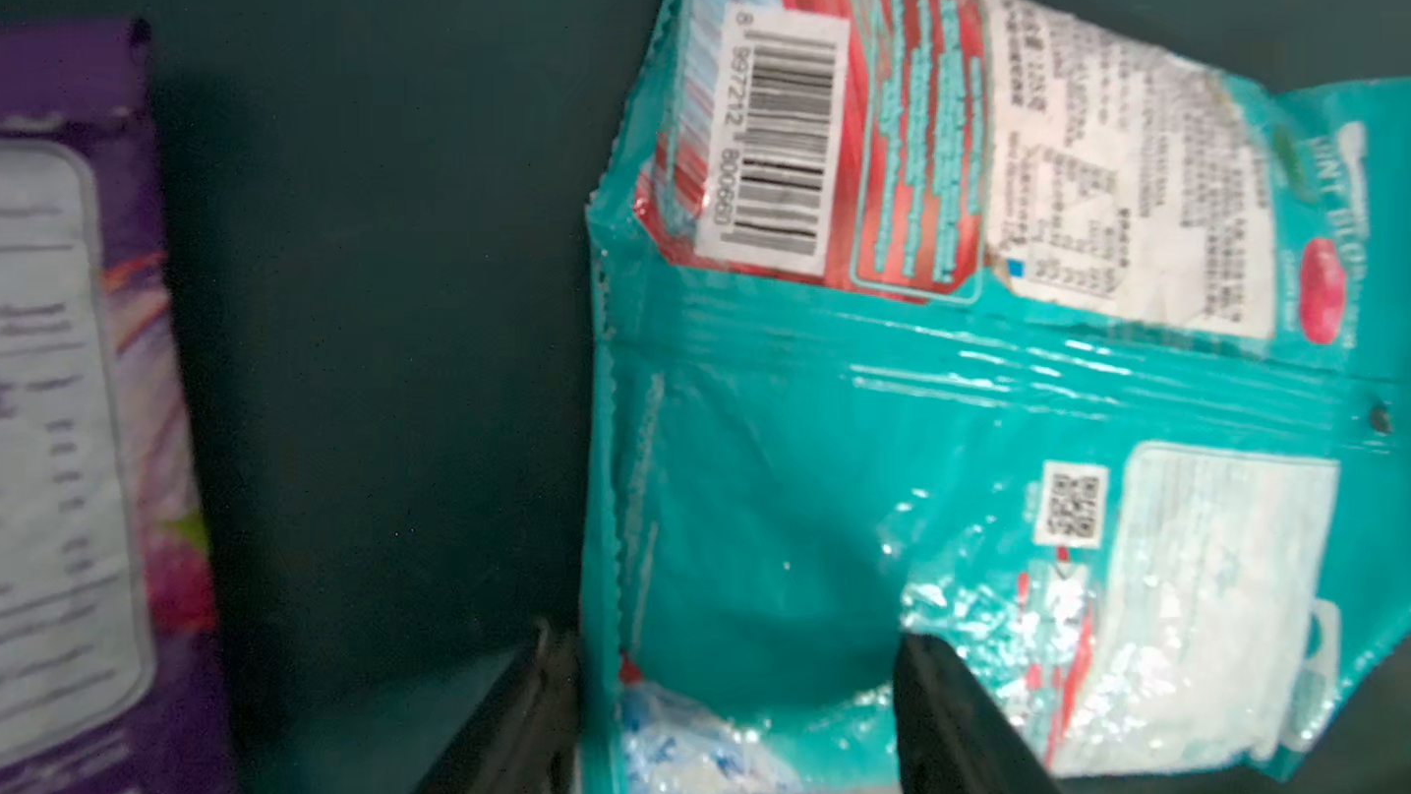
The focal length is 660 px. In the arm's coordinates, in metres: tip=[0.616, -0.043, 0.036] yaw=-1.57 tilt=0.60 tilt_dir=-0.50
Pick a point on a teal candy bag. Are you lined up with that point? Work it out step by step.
Teal candy bag: at (1028, 303)
Going straight down, the gripper lands at: (740, 673)
Gap right in the picture ≈ 0.038 m
Gap up in the picture ≈ 0.049 m
Picture right, in the arm's axes = (cos(yaw), sin(yaw)) = (cos(-1.57), sin(-1.57)) = (0.001, -1.000)
Picture up, in the arm's axes = (-sin(yaw), cos(yaw)) = (1.000, 0.001)
Move = gap right × picture right + gap up × picture up = 0.038 × (0.001, -1.000) + 0.049 × (1.000, 0.001) = (0.049, -0.038) m
New position = tip + move = (0.616, -0.043) + (0.049, -0.038) = (0.665, -0.081) m
Distance to move = √(0.049² + (-0.038)²) = 0.062 m
Lined up (within 0.02 m)? 0.062 ≥ 0.02, so no
